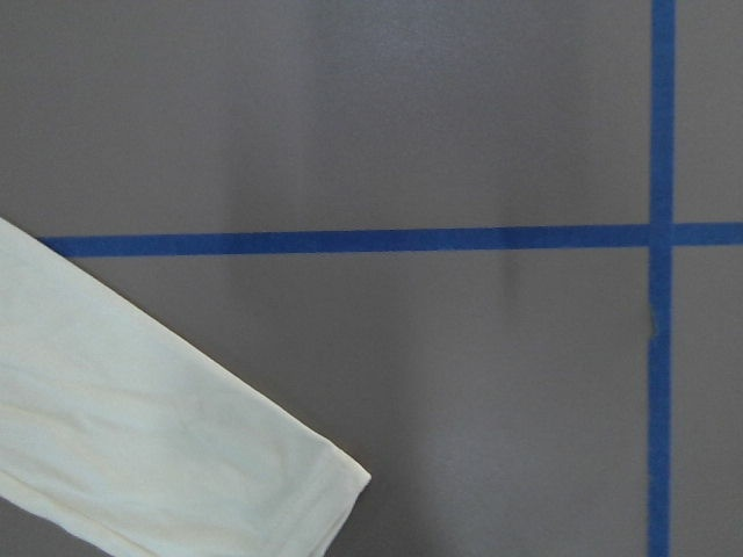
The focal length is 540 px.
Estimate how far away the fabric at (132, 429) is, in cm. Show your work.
Actual size ~ 11.2 cm
Endpoints: (66, 530), (189, 344)
Size in pixels = sqrt((189 - 66)**2 + (530 - 344)**2) = 223 px
Distance = focal length * actual size / size in pixels = 540 * 11.2 / 223 = 27.1 cm
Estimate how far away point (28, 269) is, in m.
0.255
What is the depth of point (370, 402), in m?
0.249
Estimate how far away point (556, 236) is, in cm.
23.8
